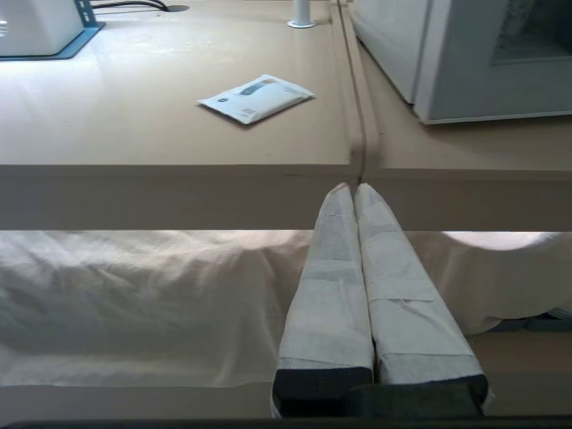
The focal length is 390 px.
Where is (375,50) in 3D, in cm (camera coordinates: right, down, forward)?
(13.9, -25.4, 59.8)

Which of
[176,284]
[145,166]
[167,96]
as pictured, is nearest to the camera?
[145,166]

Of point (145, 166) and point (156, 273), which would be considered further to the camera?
point (156, 273)

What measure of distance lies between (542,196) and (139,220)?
47.1 centimetres

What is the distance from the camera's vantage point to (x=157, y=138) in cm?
46.3

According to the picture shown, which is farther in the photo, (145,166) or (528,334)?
(528,334)

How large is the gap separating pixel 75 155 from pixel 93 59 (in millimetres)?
292

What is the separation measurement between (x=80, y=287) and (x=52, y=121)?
0.37 metres

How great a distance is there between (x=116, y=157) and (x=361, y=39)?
45.8 cm

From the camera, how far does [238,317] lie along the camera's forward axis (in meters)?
0.74

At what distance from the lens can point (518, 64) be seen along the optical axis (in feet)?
1.35

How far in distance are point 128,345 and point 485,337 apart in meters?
0.72

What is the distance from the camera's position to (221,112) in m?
0.49

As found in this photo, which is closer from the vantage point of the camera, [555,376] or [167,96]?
[167,96]

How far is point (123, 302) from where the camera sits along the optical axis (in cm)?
75.3

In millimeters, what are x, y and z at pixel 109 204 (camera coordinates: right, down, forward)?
(-199, -11, 463)

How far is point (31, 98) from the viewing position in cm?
55.4

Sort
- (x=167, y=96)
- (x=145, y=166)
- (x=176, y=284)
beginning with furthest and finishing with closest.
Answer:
(x=176, y=284)
(x=167, y=96)
(x=145, y=166)

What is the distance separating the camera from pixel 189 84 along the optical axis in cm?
57.2

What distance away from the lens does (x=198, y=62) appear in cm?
63.6

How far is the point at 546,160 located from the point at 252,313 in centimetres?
52.9

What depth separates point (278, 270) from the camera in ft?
2.34

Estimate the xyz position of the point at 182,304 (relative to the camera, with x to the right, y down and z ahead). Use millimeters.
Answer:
(-190, 167, 736)
